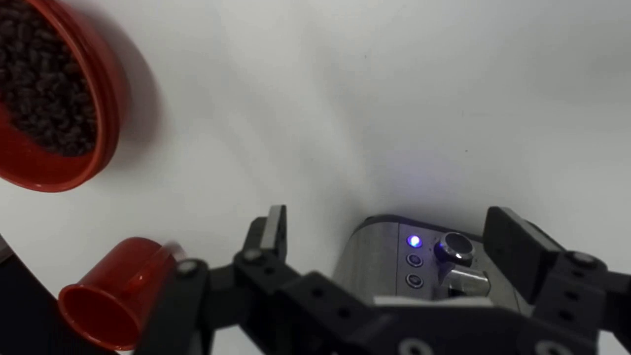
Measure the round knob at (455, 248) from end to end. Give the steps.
True size ≈ 2.4 cm
Endpoints: (436, 245), (474, 251)
Size in pixels = sqrt((474 - 436)^2 + (251 - 245)^2) = 38 px
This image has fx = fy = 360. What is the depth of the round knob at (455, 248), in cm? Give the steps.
Distance from the camera = focal length * true size / size in pixels = 360 * 2.4 / 38 = 22.7 cm
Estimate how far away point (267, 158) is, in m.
0.313
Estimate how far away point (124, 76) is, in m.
0.304
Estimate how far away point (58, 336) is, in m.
0.747
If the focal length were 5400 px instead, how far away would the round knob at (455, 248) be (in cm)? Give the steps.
Distance from the camera = focal length * true size / size in pixels = 5400 * 2.4 / 38 = 341.1 cm
